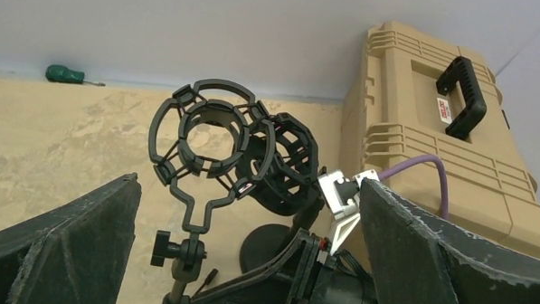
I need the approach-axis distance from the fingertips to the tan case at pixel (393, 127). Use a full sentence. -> The tan case at pixel (393, 127) lies ahead of the gripper tips, along the gripper axis, by 249 mm.
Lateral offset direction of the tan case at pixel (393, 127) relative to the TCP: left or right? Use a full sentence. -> The tan case at pixel (393, 127) is positioned to the gripper's right.
